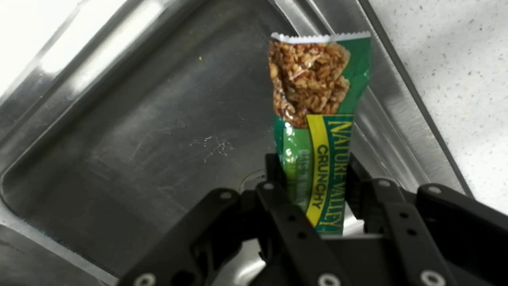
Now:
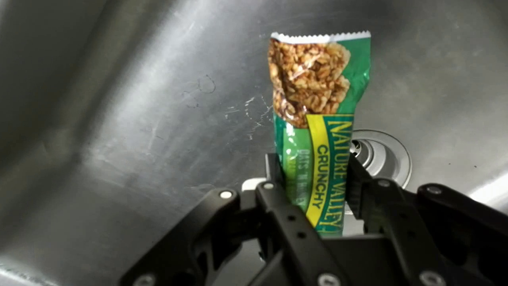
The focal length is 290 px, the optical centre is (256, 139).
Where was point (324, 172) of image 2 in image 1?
moved
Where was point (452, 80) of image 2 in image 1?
hidden
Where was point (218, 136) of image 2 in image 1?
[183, 156]
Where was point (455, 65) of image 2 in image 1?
hidden
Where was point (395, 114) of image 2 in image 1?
hidden
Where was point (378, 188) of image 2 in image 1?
on the gripper
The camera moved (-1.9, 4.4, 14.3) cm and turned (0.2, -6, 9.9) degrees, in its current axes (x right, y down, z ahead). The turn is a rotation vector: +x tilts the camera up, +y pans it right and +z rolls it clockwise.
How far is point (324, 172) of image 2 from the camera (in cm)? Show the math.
In image 1: it moved, so can't triangulate
Depth ≈ 14.4 cm
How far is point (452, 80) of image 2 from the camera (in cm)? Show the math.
In image 1: hidden, so can't triangulate
Depth ≈ 25.7 cm
